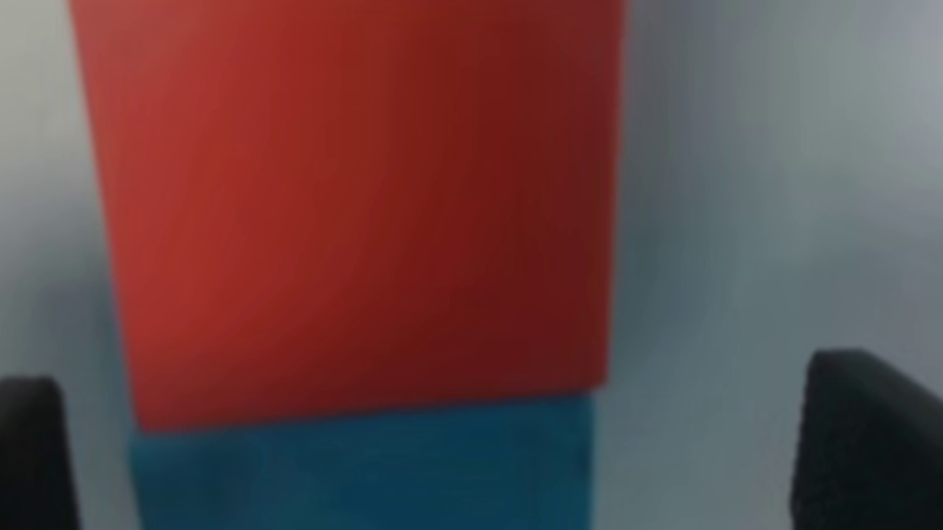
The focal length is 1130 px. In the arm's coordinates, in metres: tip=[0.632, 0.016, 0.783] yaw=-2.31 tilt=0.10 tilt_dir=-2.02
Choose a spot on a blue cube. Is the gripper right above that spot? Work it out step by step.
Blue cube: pixel (365, 493)
Going straight down, the gripper lands at: (408, 413)
Offset right in the image ≈ -0.007 m
Offset up in the image ≈ 0.006 m (measured parallel to the ground, though from here the point appears below the landing spot)
Image right, in the arm's axes = (cos(yaw), sin(yaw)) = (cos(-2.31), sin(-2.31)) = (-0.674, -0.739)
Image up, in the arm's axes = (-sin(yaw), cos(yaw)) = (0.739, -0.674)
Move = offset right · image right + offset up · image up = -0.007 · (-0.674, -0.739) + 0.006 · (0.739, -0.674) = (0.009, 0.001) m
New position = tip + move = (0.632, 0.016) + (0.009, 0.001) = (0.641, 0.017) m
Distance to move = √(0.009² + 0.001²) = 0.009 m
Lined up (within 0.02 m)? 0.009 < 0.02, so yes
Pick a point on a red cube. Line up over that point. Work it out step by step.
Red cube: pixel (346, 131)
Going straight down, the gripper lands at: (408, 413)
Offset right in the image ≈ -0.009 m
Offset up in the image ≈ 0.039 m
Image right, in the arm's axes = (cos(yaw), sin(yaw)) = (cos(-2.31), sin(-2.31)) = (-0.674, -0.739)
Image up, in the arm's axes = (-sin(yaw), cos(yaw)) = (0.739, -0.674)
Move = offset right · image right + offset up · image up = -0.009 · (-0.674, -0.739) + 0.039 · (0.739, -0.674) = (0.035, -0.020) m
New position = tip + move = (0.632, 0.016) + (0.035, -0.020) = (0.667, -0.004) m
Distance to move = √(0.035² + (-0.020)²) = 0.040 m
Lined up before the move (within 0.02 m)? 0.040 ≥ 0.02, so no
